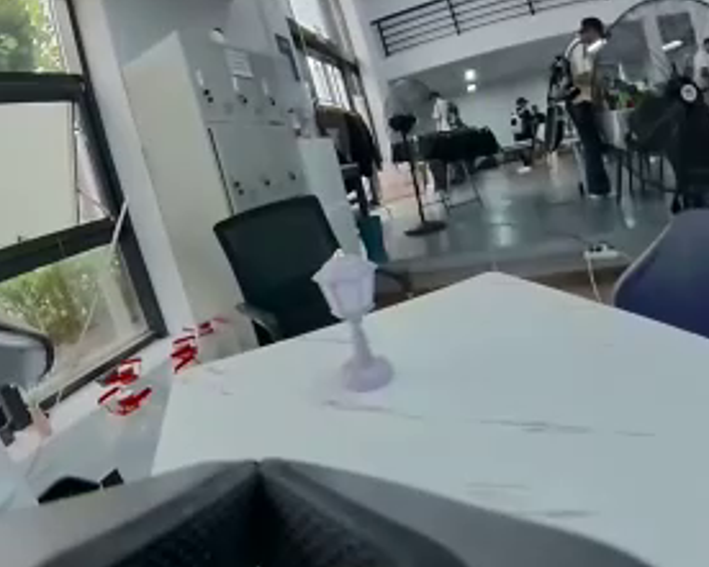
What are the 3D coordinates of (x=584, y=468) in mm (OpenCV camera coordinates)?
(214, 165, 326)

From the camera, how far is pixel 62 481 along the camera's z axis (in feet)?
3.493

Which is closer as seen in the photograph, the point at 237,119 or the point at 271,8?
the point at 237,119

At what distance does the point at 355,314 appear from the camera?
50.8cm

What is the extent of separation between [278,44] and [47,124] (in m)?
2.402

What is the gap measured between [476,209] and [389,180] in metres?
1.983

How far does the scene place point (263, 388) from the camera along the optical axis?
1.906ft

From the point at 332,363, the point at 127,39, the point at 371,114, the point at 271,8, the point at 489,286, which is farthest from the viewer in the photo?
the point at 371,114

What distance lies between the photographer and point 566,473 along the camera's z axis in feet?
1.071

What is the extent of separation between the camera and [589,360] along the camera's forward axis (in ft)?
1.568

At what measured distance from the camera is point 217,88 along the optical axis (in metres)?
1.623

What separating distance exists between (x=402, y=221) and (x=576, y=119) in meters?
1.978

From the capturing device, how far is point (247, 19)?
108.30 inches

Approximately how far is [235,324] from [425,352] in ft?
4.709

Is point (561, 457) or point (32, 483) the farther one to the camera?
point (32, 483)

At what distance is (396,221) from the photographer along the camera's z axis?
4360mm

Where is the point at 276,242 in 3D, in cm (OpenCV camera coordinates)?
(-30.7, -16.4, 151.4)

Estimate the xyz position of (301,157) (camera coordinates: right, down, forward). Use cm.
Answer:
(-30.8, -78.4, 232.6)

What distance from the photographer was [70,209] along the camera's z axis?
5.554 ft

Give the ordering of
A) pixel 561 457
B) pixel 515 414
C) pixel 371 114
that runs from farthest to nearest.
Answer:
pixel 371 114 → pixel 515 414 → pixel 561 457

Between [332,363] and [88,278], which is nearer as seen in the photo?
[332,363]

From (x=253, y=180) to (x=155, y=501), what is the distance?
73.87 inches

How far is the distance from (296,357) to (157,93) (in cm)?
155.6
